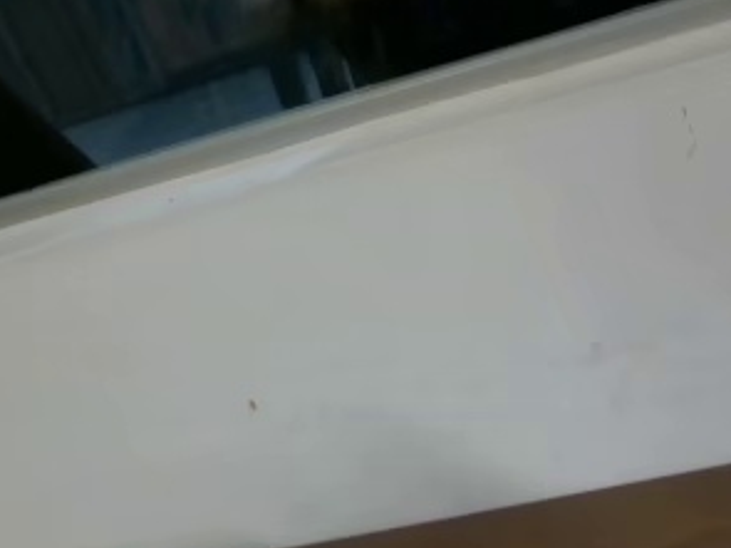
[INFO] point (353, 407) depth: 653 mm
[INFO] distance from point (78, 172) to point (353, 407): 284 mm
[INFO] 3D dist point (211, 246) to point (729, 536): 453 mm
